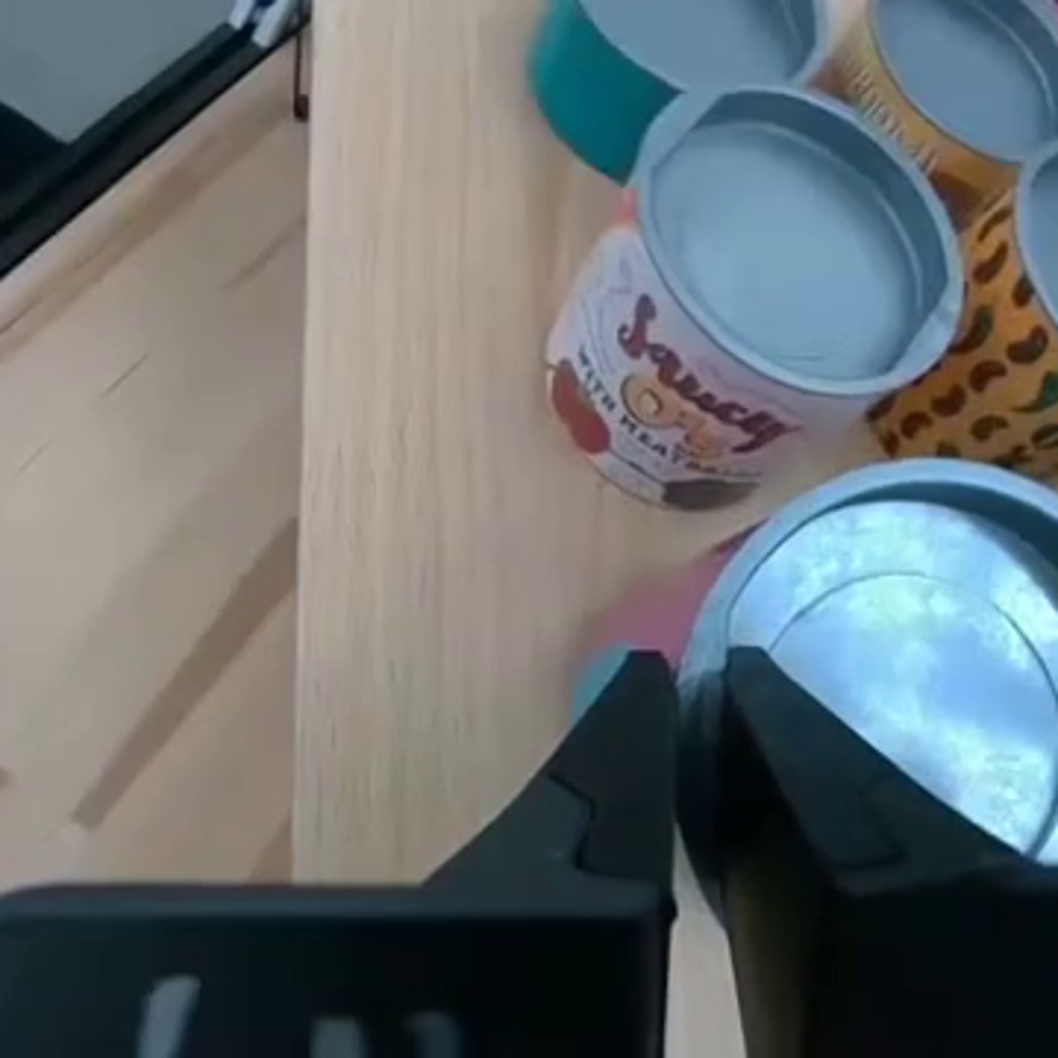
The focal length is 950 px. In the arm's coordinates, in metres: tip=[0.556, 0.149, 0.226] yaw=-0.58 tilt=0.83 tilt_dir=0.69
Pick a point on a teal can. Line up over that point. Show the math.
Teal can: pixel (627, 54)
Going straight down, the gripper lands at: (410, 865)
Error right in the image ≈ 0.006 m
Error up in the image ≈ 0.148 m
Image right, in the arm's axes = (cos(yaw), sin(yaw)) = (cos(-0.58), sin(-0.58)) = (0.836, -0.548)
Image up, in the arm's axes = (-sin(yaw), cos(yaw)) = (0.548, 0.836)
Move = error right · image right + error up · image up = 0.006 · (0.836, -0.548) + 0.148 · (0.548, 0.836) = (0.086, 0.120) m
New position = tip + move = (0.556, 0.149) + (0.086, 0.120) = (0.642, 0.269) m
Length of the move = √(0.086² + 0.120²) = 0.148 m
Lined up to begin with (within 0.02 m)? 0.148 ≥ 0.02, so no
